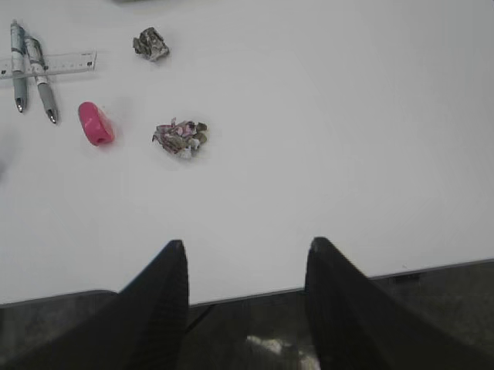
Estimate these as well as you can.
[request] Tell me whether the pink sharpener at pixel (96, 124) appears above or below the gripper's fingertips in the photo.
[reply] above
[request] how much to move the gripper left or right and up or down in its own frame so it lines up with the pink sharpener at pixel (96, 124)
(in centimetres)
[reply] 13.6 cm to the left / 3.6 cm down
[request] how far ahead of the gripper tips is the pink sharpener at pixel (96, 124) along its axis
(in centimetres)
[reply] approx. 25.1 cm
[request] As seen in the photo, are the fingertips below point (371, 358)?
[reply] no
